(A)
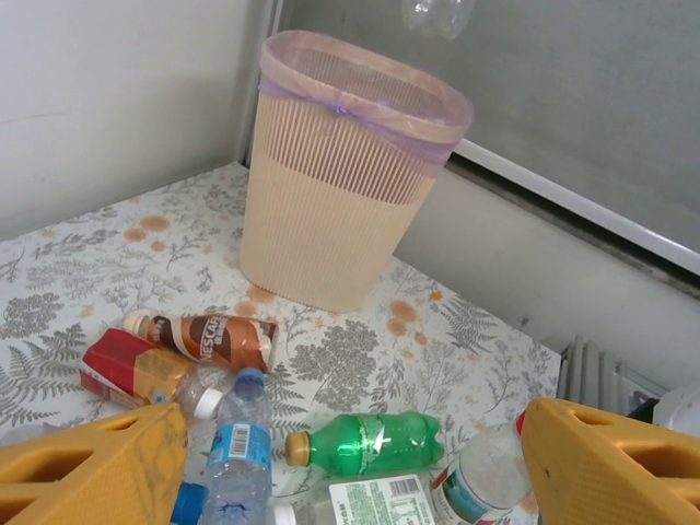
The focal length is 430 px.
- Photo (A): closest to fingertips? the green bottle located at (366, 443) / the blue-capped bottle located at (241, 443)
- the blue-capped bottle
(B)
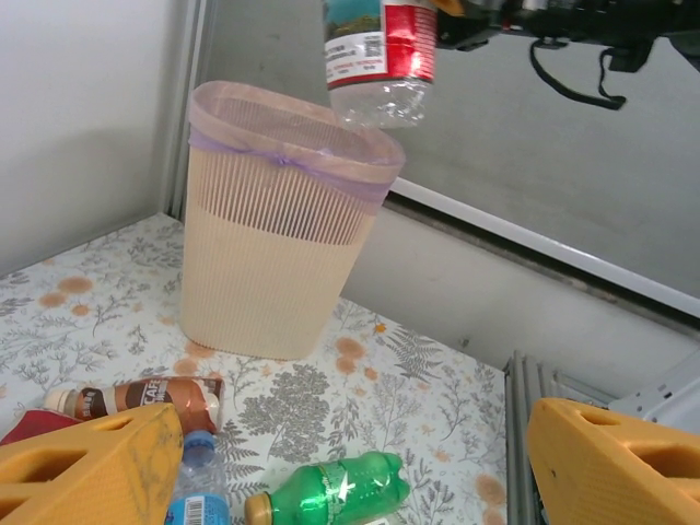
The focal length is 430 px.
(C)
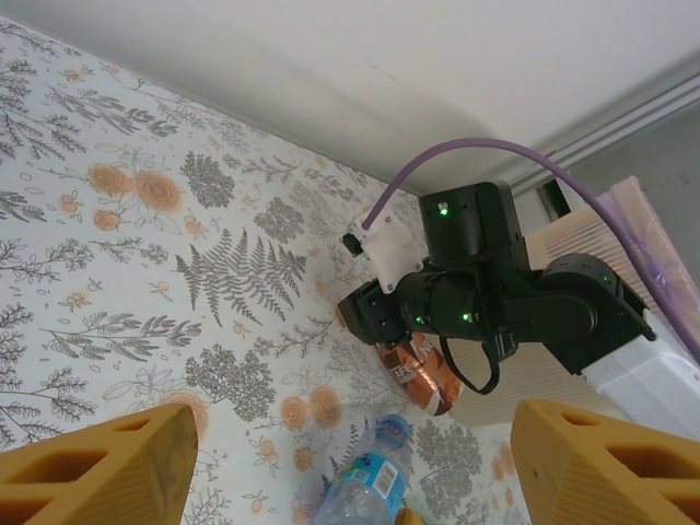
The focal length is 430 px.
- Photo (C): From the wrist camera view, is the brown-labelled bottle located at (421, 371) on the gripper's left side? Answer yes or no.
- no
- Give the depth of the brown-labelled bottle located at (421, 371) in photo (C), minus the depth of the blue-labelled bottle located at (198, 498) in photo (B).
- 118 mm
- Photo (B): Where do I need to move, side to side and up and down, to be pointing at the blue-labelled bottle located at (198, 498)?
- 119 mm left and 239 mm down
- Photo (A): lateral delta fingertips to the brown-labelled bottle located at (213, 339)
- 144 mm left
